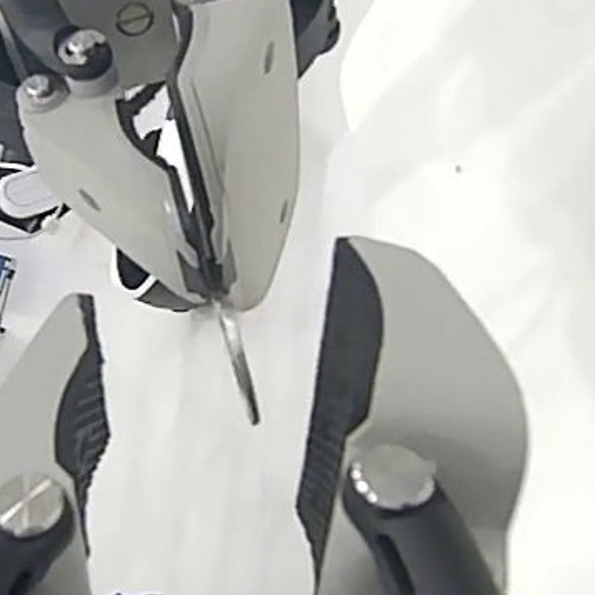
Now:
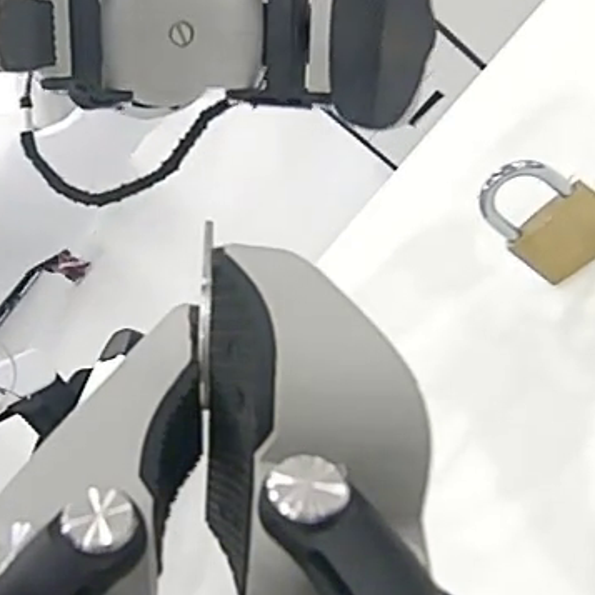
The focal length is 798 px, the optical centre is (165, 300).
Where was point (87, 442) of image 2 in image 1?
moved
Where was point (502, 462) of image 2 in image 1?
out of view
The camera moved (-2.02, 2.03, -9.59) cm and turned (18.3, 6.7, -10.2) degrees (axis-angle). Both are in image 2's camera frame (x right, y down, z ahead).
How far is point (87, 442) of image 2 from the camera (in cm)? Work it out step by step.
Same point in image 1: it moved, so can't triangulate
Depth ≈ 10.3 cm
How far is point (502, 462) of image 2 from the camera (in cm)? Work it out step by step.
Same point in image 1: out of view, so can't triangulate
Depth ≈ 34.3 cm
